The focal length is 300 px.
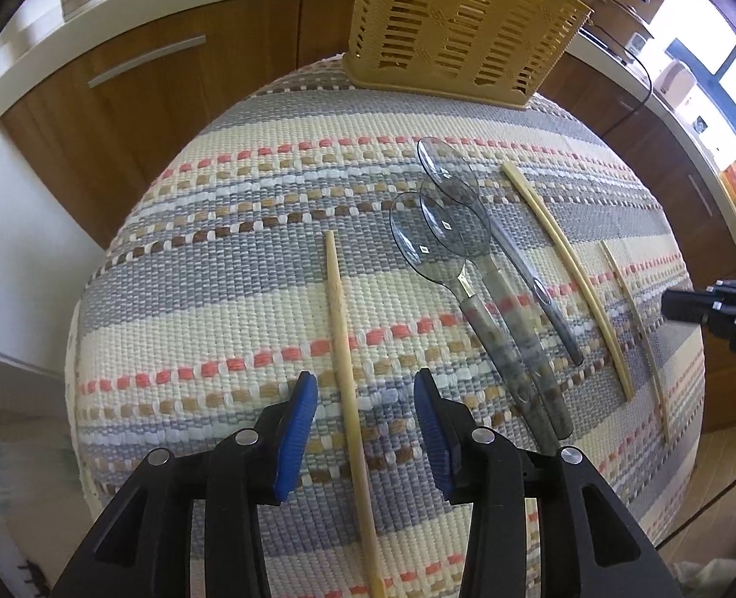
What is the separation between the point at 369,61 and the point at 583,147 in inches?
9.57

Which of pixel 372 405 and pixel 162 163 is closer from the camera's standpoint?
pixel 372 405

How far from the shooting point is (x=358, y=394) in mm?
129

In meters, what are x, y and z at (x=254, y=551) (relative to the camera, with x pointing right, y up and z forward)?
(-0.021, -0.047, 0.039)

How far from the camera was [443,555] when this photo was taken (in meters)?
0.106

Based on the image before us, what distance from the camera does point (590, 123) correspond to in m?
0.509

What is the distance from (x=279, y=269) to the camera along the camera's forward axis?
142 mm

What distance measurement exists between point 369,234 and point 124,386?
15.0 cm

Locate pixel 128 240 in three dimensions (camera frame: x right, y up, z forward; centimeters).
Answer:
(-13.7, 3.4, 13.2)

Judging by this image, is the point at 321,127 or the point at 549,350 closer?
the point at 549,350

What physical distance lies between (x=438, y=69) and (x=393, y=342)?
0.698 feet

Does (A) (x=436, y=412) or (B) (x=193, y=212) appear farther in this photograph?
(B) (x=193, y=212)

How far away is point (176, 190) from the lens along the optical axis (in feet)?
0.480

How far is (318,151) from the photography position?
170 millimetres

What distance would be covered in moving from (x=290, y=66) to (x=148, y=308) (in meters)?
0.319

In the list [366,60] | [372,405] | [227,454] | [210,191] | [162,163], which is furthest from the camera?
[162,163]

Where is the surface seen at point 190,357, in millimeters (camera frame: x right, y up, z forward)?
(-82, -26, 121)

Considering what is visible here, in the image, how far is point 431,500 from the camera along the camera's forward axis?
11.7 centimetres

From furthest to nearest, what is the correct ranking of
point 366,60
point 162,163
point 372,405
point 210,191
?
point 162,163 > point 366,60 > point 210,191 > point 372,405

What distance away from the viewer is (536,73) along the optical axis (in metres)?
0.189

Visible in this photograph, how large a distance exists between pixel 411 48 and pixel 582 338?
236mm

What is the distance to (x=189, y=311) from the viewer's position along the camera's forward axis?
0.128 meters

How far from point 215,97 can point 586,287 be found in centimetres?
42.1
